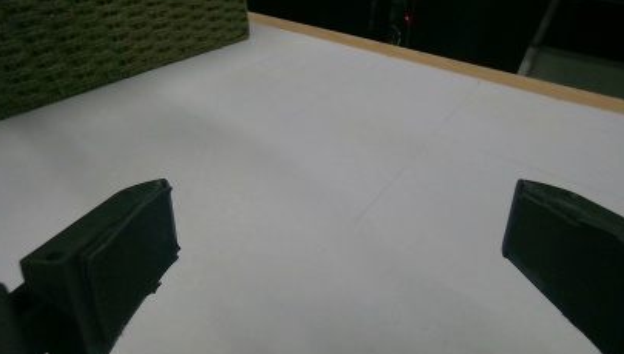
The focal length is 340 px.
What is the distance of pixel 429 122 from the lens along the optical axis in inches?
12.47

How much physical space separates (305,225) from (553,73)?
5.207 feet

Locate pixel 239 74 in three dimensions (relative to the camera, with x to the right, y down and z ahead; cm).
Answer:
(-8.5, -12.0, 39.3)

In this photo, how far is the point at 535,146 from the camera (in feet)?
0.95

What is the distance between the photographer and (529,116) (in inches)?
12.95

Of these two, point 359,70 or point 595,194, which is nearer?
point 595,194

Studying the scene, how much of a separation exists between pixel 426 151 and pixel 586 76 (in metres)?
1.48

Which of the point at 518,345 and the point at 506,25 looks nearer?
the point at 518,345

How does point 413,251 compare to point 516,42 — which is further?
point 516,42

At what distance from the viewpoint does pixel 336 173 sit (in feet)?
0.84

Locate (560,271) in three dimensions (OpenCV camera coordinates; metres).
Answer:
(0.056, 0.021, 0.075)

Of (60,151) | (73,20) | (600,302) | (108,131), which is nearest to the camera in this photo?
(600,302)

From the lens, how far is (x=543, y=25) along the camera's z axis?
4.351 ft

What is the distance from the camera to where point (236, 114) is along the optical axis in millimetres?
321

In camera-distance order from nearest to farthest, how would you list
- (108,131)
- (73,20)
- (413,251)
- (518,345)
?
1. (518,345)
2. (413,251)
3. (108,131)
4. (73,20)

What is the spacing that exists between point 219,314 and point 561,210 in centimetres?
15.2

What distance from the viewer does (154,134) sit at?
0.961 ft

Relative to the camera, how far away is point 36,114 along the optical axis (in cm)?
31.8

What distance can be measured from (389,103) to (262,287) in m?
0.23

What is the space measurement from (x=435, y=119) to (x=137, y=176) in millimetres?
264

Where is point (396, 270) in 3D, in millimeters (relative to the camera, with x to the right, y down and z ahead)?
(48, 53, 190)

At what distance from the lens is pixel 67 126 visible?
0.30 m

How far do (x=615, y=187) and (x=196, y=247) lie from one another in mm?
303
